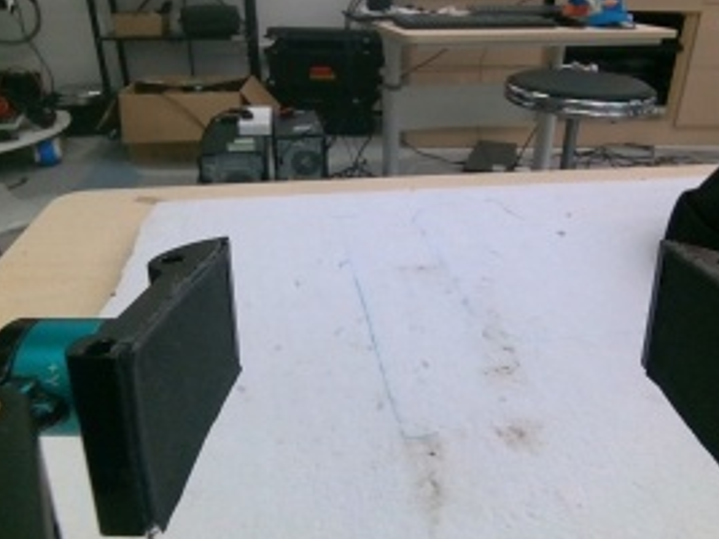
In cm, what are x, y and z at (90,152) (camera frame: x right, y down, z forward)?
(-119.4, -52.3, 262.8)

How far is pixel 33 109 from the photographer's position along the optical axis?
258.1cm

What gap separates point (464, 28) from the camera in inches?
58.52

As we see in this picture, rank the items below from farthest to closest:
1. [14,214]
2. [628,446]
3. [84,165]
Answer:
1. [84,165]
2. [14,214]
3. [628,446]

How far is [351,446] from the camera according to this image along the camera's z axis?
0.730 feet

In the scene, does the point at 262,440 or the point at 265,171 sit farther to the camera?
the point at 265,171

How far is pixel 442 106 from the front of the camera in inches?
75.07

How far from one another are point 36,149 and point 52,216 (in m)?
2.363

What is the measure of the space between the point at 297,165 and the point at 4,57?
1964 millimetres

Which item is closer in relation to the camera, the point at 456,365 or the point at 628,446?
the point at 628,446

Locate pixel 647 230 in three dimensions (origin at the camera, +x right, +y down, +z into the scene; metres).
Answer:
(0.197, -0.027, 0.389)

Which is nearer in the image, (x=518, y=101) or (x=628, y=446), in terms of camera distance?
(x=628, y=446)

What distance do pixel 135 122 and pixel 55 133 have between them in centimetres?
38.6

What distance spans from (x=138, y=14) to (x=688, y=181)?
9.282ft

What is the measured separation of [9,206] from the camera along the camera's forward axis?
6.845ft

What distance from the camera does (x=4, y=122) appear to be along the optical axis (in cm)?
239.5

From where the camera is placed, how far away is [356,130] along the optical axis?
2854 mm

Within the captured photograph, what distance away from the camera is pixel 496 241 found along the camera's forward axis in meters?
0.377

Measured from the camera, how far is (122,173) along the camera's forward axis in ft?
7.838

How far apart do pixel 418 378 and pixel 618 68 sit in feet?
9.237

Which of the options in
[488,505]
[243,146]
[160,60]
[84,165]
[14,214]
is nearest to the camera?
[488,505]

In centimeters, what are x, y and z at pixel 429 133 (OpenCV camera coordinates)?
(33.3, -64.4, 273.3)

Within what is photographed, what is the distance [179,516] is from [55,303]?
190 mm
